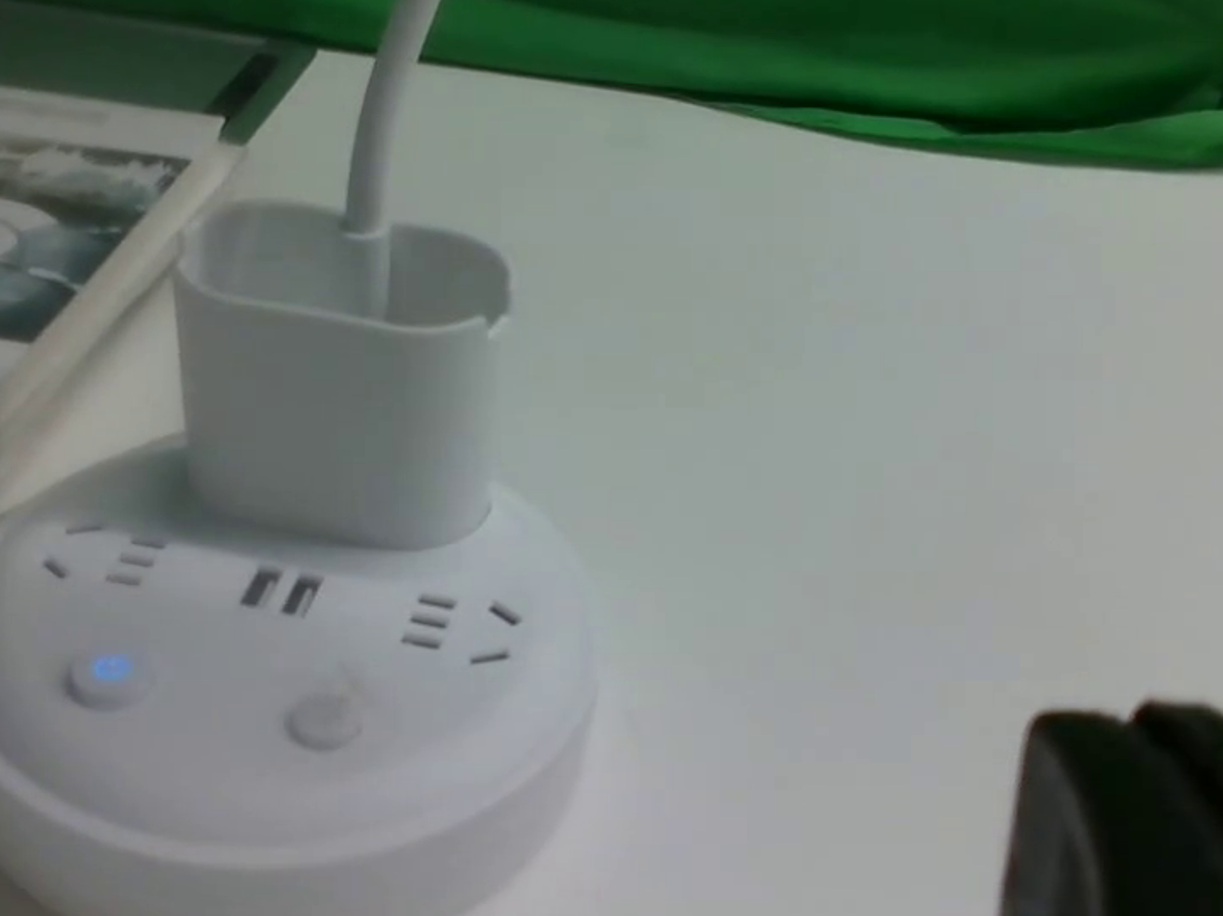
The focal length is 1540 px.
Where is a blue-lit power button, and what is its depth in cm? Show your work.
Pixel: (108, 678)
Endpoints: (69, 680), (152, 680)
Size in pixels = 152 - 69 = 83 px
Real size: about 1.5 cm
Distance from the camera = focal length * real size / size in pixels = 1540 * 1.5 / 83 = 27.8 cm
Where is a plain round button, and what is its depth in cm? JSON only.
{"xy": [328, 715], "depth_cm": 29.0}
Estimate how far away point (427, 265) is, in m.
0.330
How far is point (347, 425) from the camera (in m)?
0.318
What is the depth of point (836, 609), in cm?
38.7
